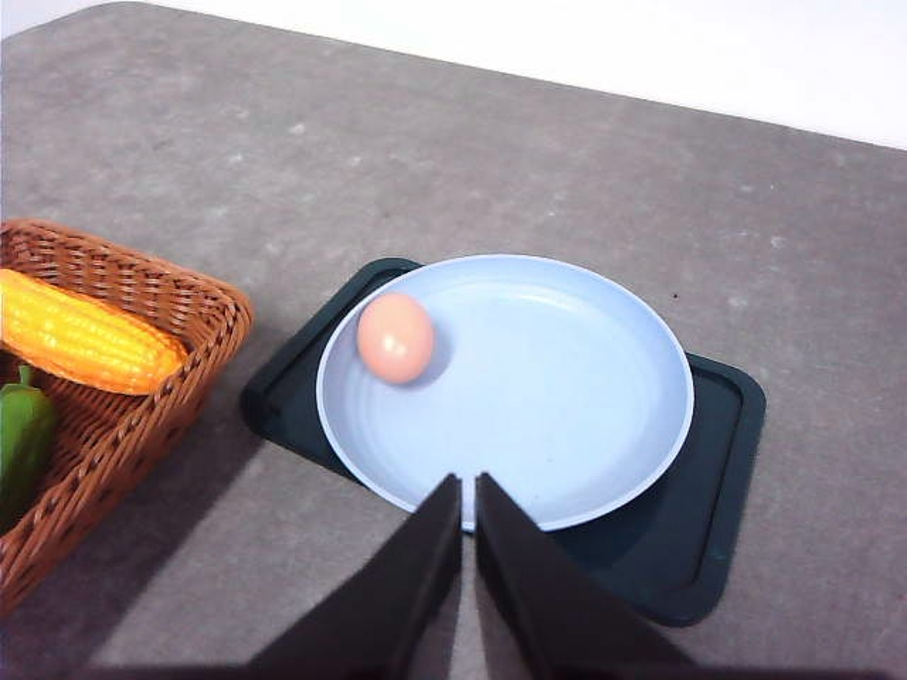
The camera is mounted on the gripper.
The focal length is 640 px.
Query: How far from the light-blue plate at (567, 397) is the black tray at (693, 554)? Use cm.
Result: roughly 10.2 centimeters
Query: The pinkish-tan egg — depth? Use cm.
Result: roughly 34.6 centimeters
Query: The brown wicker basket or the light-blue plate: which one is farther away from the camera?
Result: the light-blue plate
